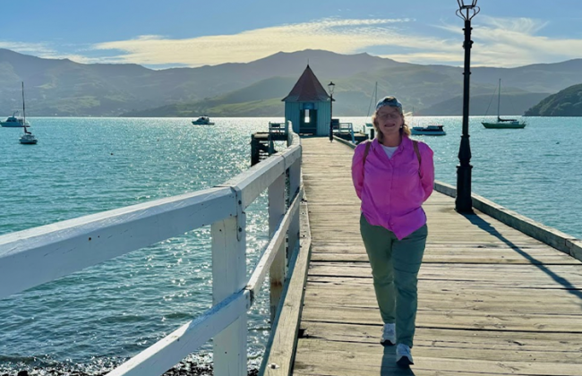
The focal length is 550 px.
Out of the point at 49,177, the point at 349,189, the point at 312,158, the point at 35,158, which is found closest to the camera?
the point at 349,189

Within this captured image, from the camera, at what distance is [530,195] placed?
35.1 m

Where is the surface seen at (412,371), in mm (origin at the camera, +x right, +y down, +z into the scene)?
(789, 1196, 3607)

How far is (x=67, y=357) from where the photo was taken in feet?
35.7

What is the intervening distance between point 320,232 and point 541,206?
26209mm

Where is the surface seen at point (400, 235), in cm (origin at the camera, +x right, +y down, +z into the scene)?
(74, 32, 373)

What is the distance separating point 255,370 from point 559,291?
5.83m

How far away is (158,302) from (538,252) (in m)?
9.51

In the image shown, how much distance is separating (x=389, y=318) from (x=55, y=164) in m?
66.1

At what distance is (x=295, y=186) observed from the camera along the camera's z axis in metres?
6.04

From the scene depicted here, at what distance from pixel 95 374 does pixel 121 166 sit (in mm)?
52079

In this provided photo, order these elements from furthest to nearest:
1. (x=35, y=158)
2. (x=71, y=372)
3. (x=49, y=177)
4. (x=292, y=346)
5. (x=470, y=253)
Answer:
1. (x=35, y=158)
2. (x=49, y=177)
3. (x=71, y=372)
4. (x=470, y=253)
5. (x=292, y=346)

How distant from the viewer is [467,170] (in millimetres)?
9344

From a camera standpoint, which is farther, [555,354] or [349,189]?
[349,189]

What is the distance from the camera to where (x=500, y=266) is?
6.25m

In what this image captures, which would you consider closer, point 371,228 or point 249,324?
point 371,228

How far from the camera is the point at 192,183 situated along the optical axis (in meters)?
42.6

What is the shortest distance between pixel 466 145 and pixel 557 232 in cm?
261

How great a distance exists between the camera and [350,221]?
916cm

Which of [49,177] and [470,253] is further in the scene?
[49,177]

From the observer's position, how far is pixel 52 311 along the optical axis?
43.8ft

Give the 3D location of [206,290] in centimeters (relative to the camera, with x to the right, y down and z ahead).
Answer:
(-218, 264, 1427)

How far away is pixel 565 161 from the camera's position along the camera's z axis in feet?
203
